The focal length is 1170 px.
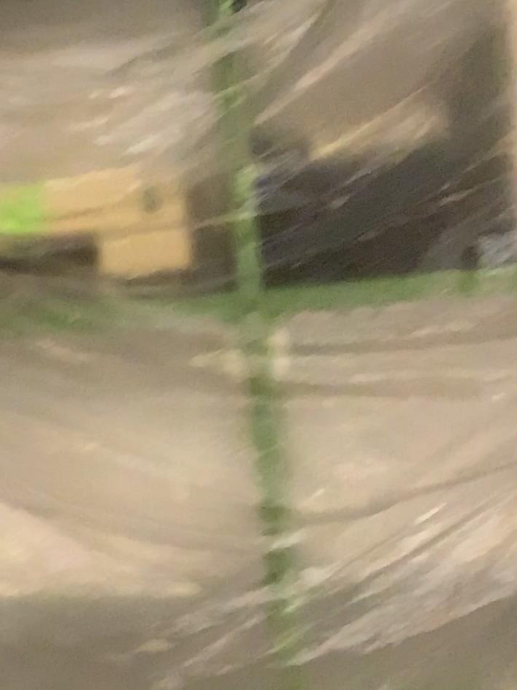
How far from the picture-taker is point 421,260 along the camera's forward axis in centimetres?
166

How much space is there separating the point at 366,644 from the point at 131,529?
1.28 ft

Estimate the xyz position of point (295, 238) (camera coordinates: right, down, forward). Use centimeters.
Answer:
(6, -16, 176)

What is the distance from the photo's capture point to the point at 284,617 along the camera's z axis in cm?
177

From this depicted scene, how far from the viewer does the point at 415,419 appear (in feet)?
5.63

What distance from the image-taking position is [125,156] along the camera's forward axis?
167 cm

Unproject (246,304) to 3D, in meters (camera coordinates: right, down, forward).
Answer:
(-0.02, -0.06, 1.70)

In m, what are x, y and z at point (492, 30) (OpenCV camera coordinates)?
(0.33, -0.45, 1.68)

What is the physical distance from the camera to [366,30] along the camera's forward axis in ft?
5.36

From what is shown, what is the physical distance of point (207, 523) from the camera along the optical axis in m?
1.74

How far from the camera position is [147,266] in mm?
1749

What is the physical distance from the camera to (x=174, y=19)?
233cm

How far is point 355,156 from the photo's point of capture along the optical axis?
1847mm

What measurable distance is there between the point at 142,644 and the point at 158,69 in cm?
86
